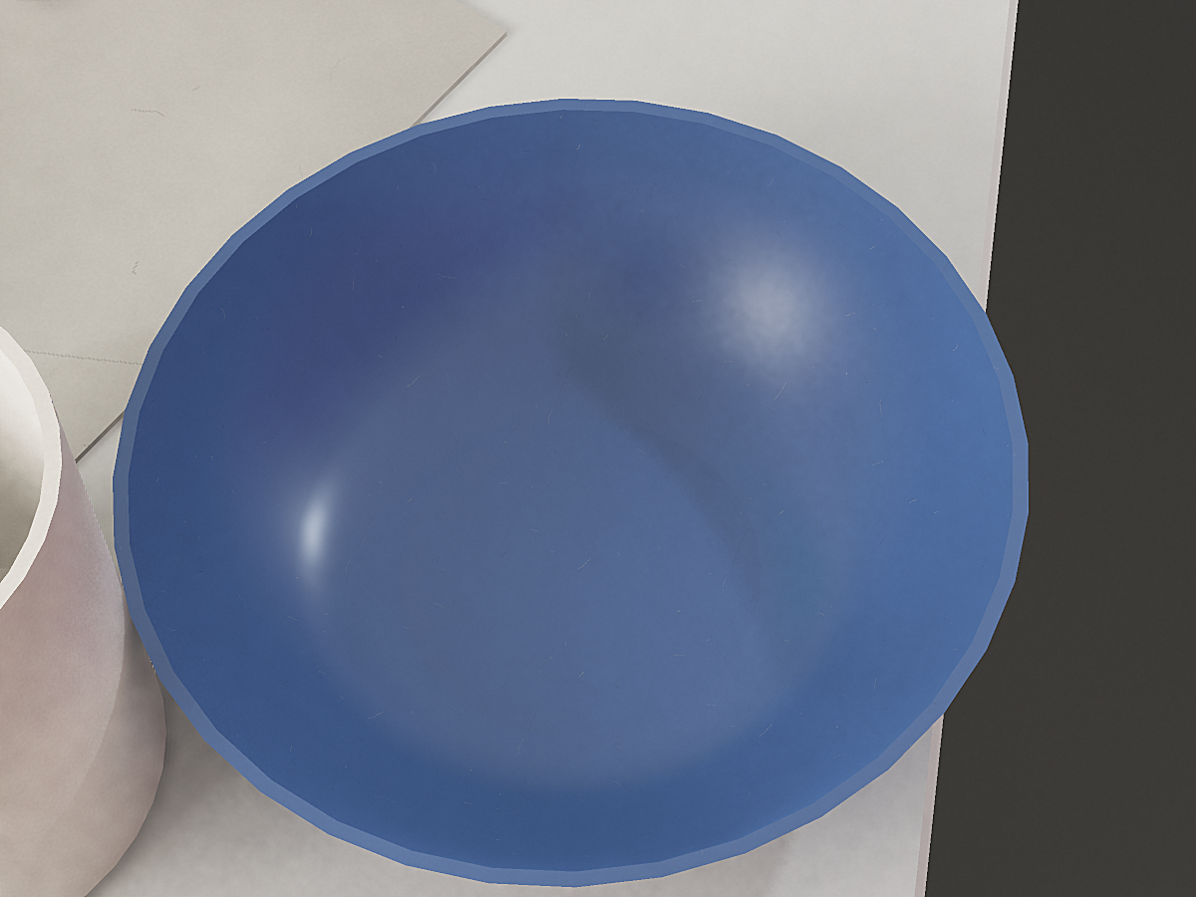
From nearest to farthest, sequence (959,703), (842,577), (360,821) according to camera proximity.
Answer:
(360,821)
(842,577)
(959,703)

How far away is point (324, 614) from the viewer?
0.592 metres

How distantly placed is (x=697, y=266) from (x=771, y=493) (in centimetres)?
5.2

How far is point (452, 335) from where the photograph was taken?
621 millimetres

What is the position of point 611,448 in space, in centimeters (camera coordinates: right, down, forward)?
(0.3, 0.0, 61.6)

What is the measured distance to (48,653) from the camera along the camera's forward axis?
1.658 feet

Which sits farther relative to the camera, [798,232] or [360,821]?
[798,232]

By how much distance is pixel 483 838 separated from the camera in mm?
549

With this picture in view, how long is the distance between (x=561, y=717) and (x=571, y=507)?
1.92 inches

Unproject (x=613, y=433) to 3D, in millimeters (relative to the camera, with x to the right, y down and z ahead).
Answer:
(3, -3, 618)

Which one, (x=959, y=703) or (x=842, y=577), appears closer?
(x=842, y=577)

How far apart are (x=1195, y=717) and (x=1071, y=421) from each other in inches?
6.13

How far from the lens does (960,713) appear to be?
49.06 inches

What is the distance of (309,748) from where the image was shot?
0.559 metres

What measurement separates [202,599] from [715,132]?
14.4 centimetres

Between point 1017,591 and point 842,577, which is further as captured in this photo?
point 1017,591

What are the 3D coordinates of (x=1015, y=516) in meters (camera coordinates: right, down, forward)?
(0.079, 0.013, 0.551)

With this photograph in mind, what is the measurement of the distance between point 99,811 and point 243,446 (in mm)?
84

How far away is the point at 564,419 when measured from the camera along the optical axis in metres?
0.620

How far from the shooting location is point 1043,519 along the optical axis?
4.246ft

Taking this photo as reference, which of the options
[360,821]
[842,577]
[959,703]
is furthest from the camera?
[959,703]

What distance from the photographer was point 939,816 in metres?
1.221
